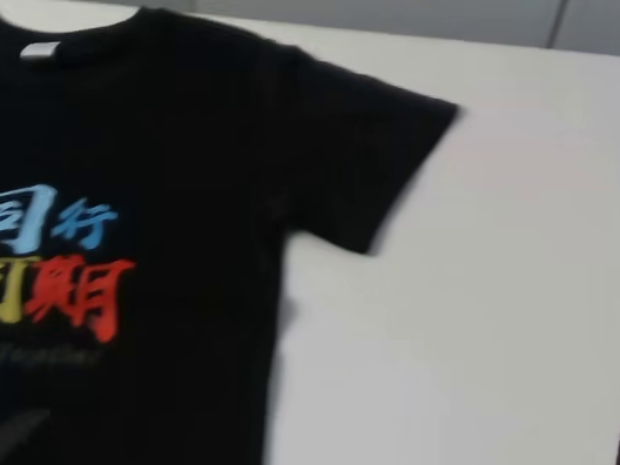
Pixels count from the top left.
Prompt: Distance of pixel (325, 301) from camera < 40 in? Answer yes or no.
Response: yes

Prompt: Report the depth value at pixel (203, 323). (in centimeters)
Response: Roughly 47.3 cm.

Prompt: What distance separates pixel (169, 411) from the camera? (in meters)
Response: Its depth is about 0.439 m.

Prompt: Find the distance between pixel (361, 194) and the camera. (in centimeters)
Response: About 53.3 cm.

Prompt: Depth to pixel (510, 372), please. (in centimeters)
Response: About 45.5 cm.

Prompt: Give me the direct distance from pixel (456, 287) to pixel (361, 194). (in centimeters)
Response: I'd say 10.1 cm.

